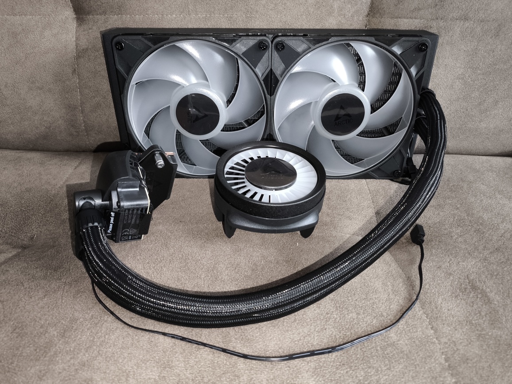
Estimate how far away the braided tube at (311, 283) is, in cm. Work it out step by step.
Opposite edges: (76, 256), (446, 131)
Real size ≈ 33.1 cm
Apparent size = √((446 − 76)² + (256 − 131)²) = 391 px
Focal length ≈ 370 px
Distance = focal length × real size ÷ apparent size = 370 × 33.1 ÷ 391 = 31.3 cm
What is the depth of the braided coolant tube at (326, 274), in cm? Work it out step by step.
Opposite edges: (79, 259), (447, 130)
Real size ≈ 33.1 cm
Apparent size = √((447 − 79)² + (259 − 130)²) = 390 px
Distance = focal length × real size ÷ apparent size = 370 × 33.1 ÷ 390 = 31.4 cm
